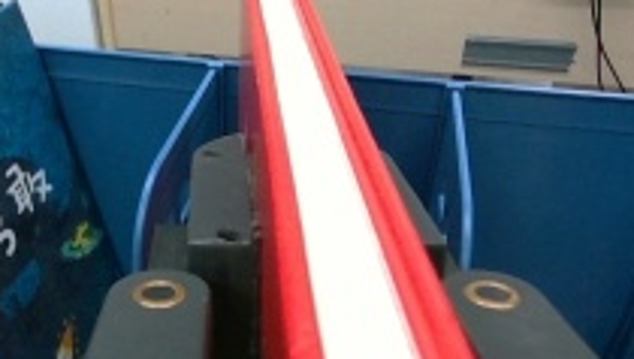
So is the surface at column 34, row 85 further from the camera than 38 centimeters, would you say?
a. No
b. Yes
a.

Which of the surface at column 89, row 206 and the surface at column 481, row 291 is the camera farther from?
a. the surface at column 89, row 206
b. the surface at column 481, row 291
a.

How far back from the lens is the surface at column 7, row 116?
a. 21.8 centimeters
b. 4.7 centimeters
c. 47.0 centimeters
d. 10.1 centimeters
a.

